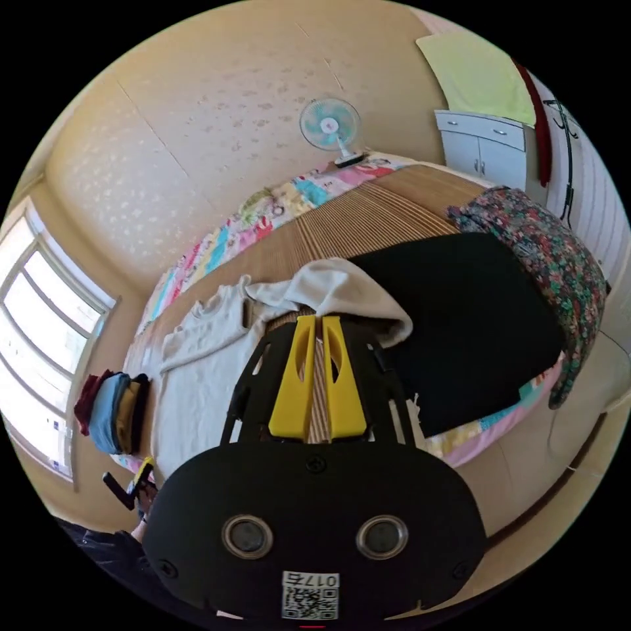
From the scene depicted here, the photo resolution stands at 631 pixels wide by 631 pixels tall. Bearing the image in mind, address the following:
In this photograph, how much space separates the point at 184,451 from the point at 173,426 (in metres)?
0.103

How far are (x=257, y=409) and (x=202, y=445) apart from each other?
44.6 centimetres

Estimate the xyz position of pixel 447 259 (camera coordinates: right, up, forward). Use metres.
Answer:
(0.234, 0.108, 0.265)

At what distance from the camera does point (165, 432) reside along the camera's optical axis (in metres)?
0.398

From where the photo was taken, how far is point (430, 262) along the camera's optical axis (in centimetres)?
27.8

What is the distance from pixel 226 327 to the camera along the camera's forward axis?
1.610 ft

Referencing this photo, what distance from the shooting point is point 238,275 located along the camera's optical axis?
2.291 ft

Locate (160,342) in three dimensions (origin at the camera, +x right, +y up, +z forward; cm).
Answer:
(-77.5, -10.4, 73.5)

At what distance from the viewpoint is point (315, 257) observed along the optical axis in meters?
0.530

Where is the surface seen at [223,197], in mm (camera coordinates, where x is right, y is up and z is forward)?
(-746, 1008, 1197)

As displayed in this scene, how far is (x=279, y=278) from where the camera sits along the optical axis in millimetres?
551

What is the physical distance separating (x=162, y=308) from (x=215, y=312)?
2.670 ft

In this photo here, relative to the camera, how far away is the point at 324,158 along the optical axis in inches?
44.01

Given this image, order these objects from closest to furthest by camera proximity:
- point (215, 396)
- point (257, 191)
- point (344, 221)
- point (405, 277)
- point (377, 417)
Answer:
1. point (377, 417)
2. point (405, 277)
3. point (215, 396)
4. point (344, 221)
5. point (257, 191)

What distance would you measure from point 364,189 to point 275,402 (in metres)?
0.856

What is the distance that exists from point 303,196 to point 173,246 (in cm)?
135.5

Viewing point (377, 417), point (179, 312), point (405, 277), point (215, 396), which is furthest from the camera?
point (179, 312)

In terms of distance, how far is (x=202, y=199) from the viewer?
115.3 cm

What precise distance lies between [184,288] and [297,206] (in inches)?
31.62

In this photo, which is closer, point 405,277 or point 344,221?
point 405,277

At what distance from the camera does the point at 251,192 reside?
1228 millimetres

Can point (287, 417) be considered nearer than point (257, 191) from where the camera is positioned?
Yes

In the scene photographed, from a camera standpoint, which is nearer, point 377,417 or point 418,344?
point 377,417
